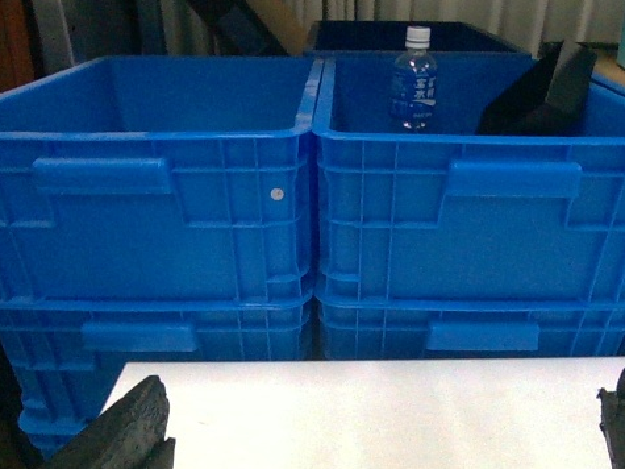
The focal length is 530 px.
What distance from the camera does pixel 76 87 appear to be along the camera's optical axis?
682 millimetres

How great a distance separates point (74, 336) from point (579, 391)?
1.507 feet

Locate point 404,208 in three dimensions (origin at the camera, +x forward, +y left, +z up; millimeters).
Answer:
(438, -76, 21)

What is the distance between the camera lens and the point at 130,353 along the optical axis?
1.689 feet

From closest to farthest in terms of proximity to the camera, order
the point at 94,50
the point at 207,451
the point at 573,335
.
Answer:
the point at 207,451, the point at 573,335, the point at 94,50

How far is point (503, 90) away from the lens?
77.6 centimetres

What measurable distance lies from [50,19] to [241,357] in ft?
1.631

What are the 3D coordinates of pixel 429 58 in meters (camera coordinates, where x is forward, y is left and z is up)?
(0.709, -0.154, 0.230)

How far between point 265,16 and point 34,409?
3.205 ft

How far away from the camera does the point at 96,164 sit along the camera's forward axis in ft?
1.349

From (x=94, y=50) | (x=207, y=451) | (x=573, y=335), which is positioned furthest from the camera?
(x=94, y=50)

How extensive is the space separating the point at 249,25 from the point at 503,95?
0.665 m

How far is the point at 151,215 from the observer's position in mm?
442

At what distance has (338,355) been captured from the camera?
1.689 ft

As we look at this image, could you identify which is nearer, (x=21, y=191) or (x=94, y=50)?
(x=21, y=191)

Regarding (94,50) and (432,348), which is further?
(94,50)

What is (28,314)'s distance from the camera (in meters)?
0.493

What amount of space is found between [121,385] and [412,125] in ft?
1.621

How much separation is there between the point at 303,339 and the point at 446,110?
45.5 centimetres

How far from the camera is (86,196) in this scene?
436 mm

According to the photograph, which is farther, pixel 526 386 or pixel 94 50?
pixel 94 50

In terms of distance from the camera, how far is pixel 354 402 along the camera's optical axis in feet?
1.441

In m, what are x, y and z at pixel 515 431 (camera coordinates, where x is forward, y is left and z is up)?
(0.404, -0.161, -0.156)
